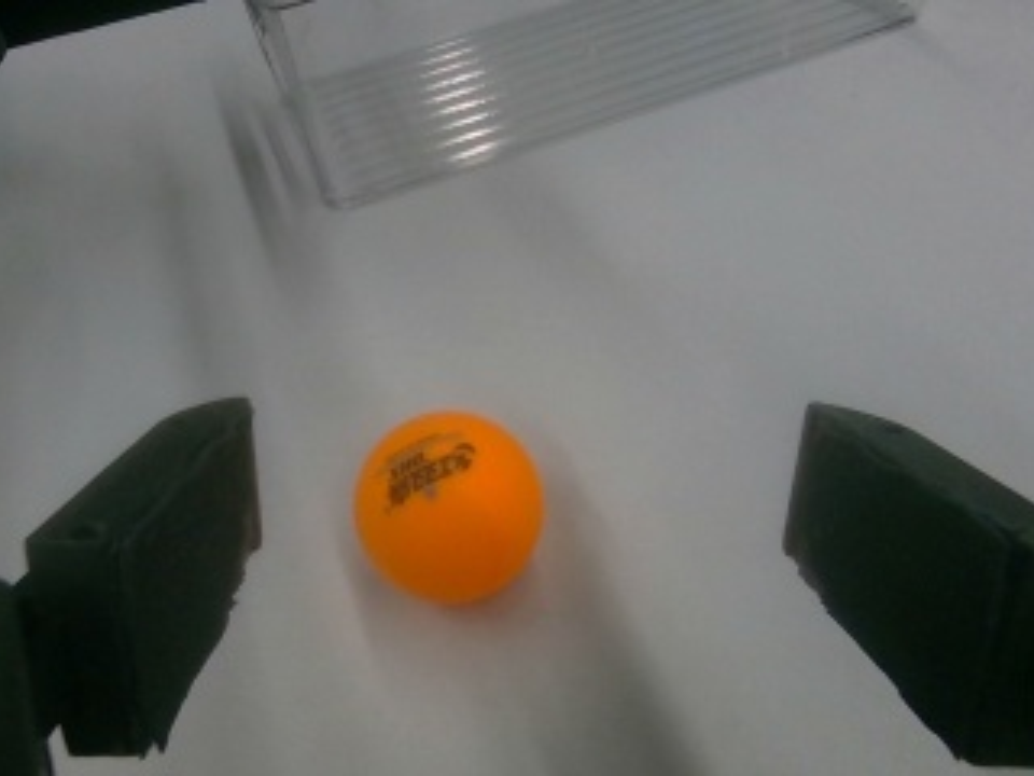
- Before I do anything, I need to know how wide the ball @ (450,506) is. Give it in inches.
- 1.5in
